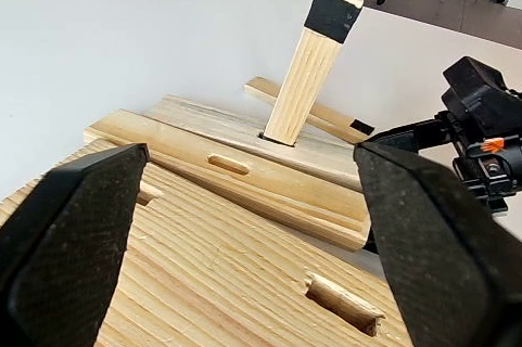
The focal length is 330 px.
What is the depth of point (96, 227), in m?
0.069
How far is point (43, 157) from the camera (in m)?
0.247
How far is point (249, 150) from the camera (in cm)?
26.7
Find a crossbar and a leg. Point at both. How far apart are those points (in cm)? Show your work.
Crossbar: at (302, 80), depth ≈ 23.7 cm
Leg: at (209, 129), depth ≈ 27.8 cm
Difference across the image ≈ 7.9 cm
Depth difference = 27.8 − 23.7 = 4.1 cm
Total distance = √(difference across the image² + depth difference²) = √(7.9² + 4.1²) = 8.9 cm
